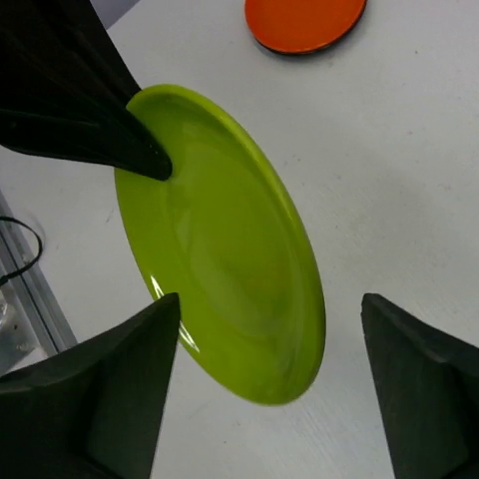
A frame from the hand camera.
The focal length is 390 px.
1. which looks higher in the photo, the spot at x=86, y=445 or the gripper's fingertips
The gripper's fingertips
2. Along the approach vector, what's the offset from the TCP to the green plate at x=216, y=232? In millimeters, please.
61 mm
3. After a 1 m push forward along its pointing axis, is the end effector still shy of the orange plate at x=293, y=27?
No
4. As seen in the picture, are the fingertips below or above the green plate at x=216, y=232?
Below
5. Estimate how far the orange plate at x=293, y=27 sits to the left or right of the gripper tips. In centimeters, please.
2.9 cm to the right
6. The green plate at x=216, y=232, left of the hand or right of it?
Left
